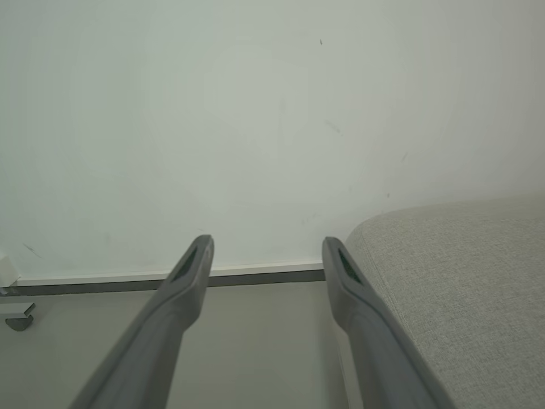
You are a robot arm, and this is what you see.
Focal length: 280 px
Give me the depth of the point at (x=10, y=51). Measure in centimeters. 58 cm.
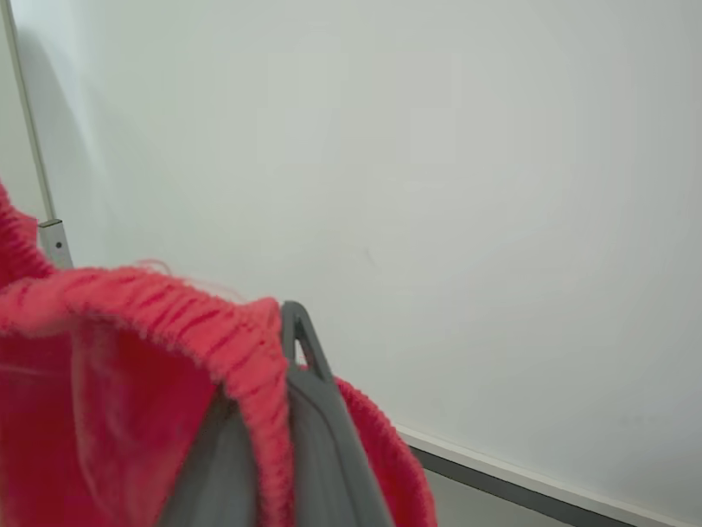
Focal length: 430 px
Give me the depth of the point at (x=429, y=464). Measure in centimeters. 72 cm.
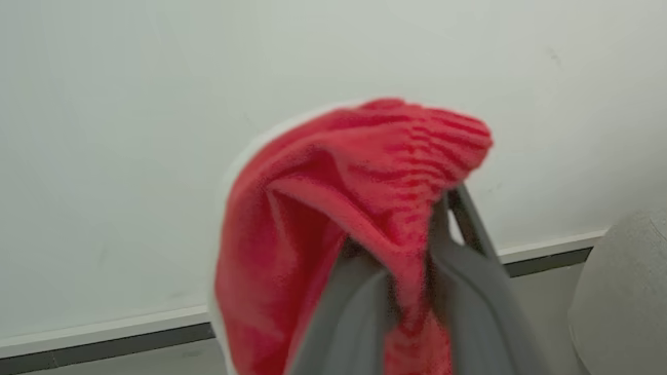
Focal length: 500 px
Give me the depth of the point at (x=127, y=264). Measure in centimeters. 74 cm.
